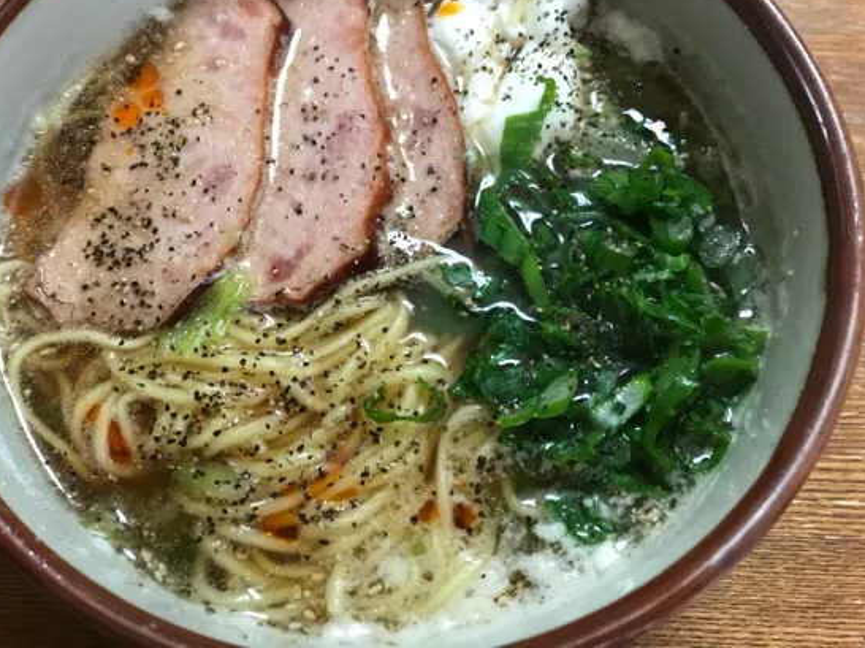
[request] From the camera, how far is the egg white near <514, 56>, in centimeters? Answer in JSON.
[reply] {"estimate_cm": 30.1}
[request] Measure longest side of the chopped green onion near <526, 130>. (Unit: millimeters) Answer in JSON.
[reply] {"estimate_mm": 21}
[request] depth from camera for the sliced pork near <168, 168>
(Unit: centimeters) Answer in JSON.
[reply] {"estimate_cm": 29.4}
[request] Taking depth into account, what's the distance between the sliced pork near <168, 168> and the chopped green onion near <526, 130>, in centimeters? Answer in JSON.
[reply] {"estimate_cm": 7.1}
